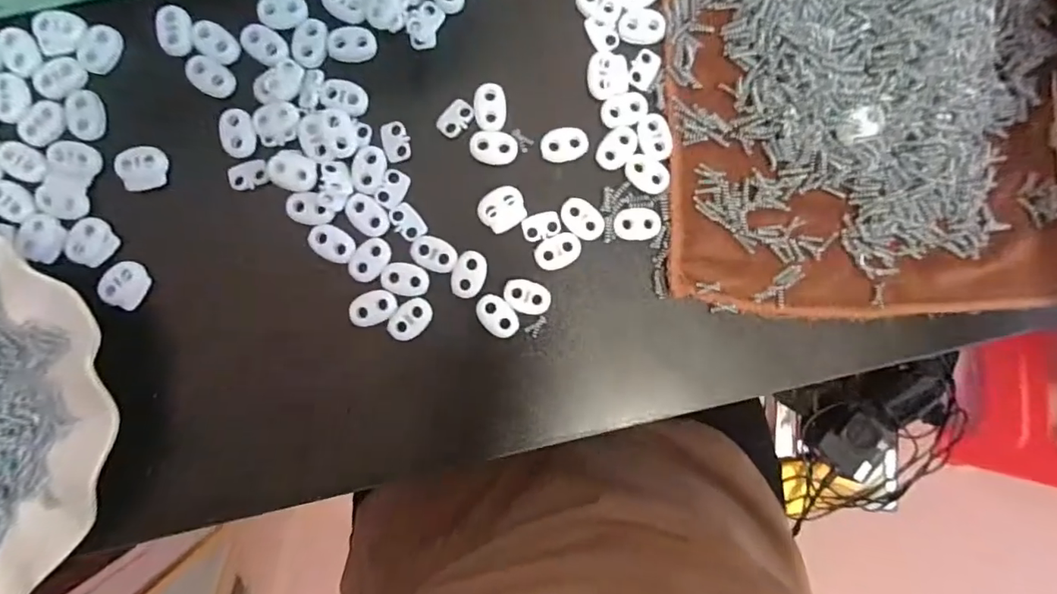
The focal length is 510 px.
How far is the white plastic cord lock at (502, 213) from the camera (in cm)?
24.6
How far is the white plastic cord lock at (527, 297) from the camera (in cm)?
24.7
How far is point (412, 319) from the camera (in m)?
0.242
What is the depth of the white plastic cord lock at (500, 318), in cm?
24.6
